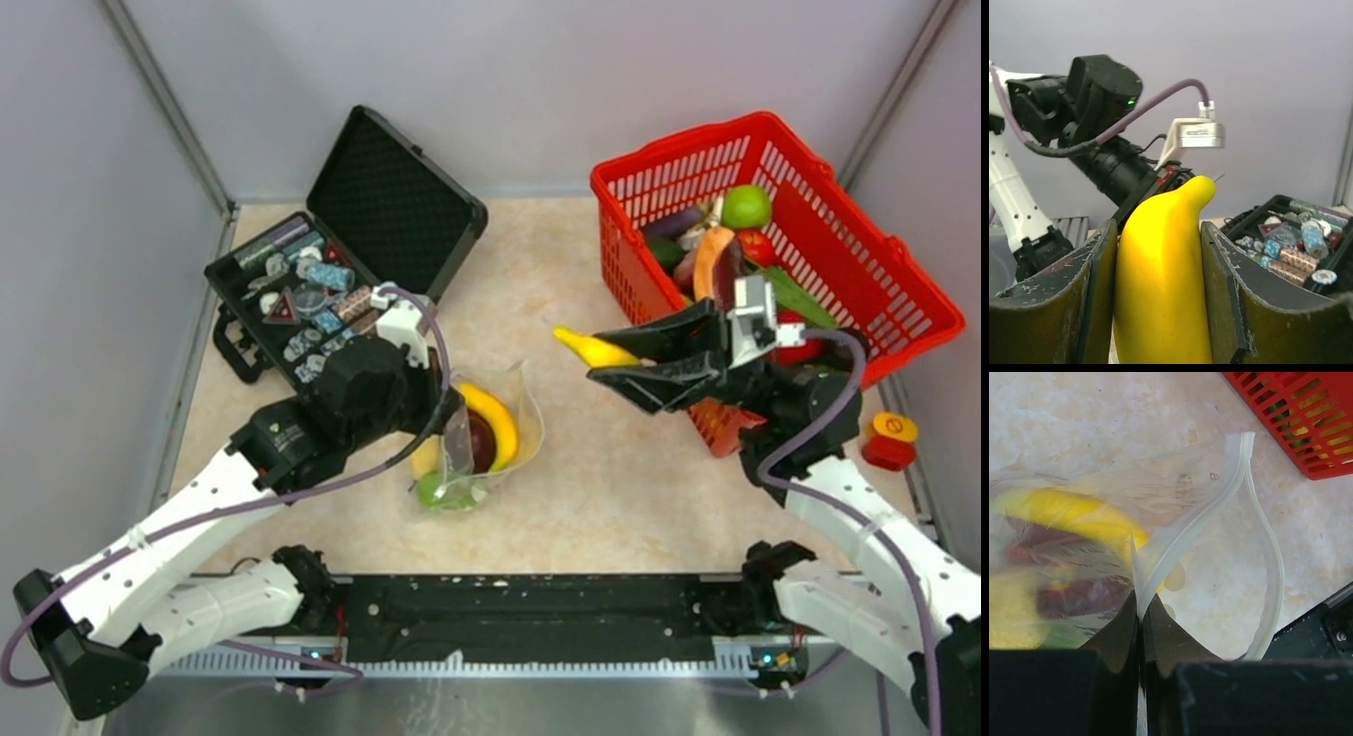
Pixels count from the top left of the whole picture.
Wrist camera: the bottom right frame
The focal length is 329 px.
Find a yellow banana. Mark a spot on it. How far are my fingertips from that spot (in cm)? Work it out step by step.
Where the fingertips would meet: at (1143, 596), depth ≈ 14.9 cm
Yellow banana: at (1067, 512), depth ≈ 27.7 cm
Ahead = object depth - fingertip depth = 27.7 - 14.9 = 12.8 cm
Right of the fingertips ≈ -6.4 cm
Down from the fingertips ≈ -5.4 cm
Total distance = √(ahead² + right² + down²) = √(12.8² + (-6.4)² + (-5.4)²) = 15.3 cm
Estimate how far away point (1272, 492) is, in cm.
45.0
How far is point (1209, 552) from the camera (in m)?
0.407
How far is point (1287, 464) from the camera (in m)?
0.463
